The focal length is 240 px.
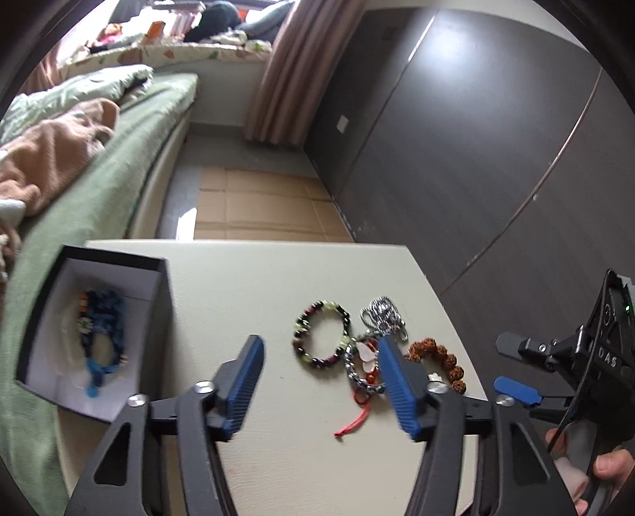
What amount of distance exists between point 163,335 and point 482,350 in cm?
70.3

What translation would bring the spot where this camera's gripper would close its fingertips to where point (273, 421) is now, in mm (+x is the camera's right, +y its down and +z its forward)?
(-35, 75, 28)

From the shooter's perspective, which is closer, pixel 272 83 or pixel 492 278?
pixel 492 278

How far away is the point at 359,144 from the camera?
3.354 ft

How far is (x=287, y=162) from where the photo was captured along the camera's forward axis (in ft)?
4.547

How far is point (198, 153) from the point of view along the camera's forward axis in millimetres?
1149

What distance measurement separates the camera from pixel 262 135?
132.5cm

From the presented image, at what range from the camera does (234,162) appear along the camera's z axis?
119.3 cm

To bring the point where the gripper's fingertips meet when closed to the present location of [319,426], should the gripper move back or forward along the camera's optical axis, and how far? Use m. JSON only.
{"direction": "forward", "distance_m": 0.037}

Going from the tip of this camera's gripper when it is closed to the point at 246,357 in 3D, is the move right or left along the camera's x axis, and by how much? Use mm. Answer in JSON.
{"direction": "left", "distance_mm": 30}

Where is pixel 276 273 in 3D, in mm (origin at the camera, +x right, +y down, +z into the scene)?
(-45, -2, 250)

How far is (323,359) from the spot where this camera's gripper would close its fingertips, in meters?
0.087

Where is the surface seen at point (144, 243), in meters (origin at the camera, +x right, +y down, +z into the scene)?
(-0.184, -0.034, 0.207)

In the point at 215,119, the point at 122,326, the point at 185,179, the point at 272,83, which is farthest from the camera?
the point at 215,119

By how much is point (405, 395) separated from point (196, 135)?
1.777 meters

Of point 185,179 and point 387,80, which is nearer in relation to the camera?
point 387,80

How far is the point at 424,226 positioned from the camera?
739 mm

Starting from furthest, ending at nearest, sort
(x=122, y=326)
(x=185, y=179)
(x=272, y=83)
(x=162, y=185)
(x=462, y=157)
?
(x=272, y=83) > (x=185, y=179) > (x=162, y=185) > (x=462, y=157) > (x=122, y=326)

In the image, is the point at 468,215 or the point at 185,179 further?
the point at 185,179

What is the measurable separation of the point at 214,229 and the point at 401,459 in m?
0.899

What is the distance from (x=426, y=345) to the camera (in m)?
0.238

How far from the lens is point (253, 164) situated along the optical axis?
1240 millimetres

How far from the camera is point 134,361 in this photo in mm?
138

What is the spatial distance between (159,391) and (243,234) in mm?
811

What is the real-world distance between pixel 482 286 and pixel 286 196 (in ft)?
3.075

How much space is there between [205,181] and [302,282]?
1.030 metres

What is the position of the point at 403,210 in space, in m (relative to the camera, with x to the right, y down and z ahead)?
(0.300, -0.233, 0.816)
